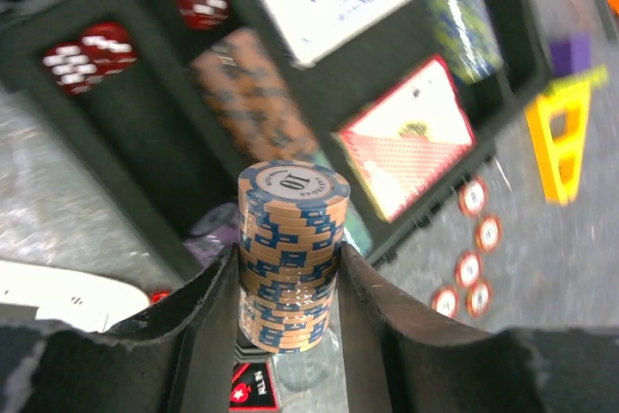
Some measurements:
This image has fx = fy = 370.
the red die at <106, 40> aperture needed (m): 0.020
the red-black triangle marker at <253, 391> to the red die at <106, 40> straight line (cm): 24.7
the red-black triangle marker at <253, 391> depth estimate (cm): 27.8
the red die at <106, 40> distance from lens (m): 0.168
